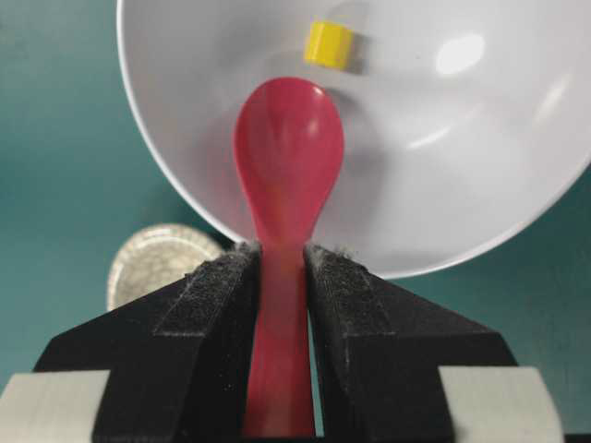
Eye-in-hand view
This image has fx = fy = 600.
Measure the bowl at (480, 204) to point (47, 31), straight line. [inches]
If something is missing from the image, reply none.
Around 7.9 inches, point to point.

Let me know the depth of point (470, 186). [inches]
7.9 inches or so.

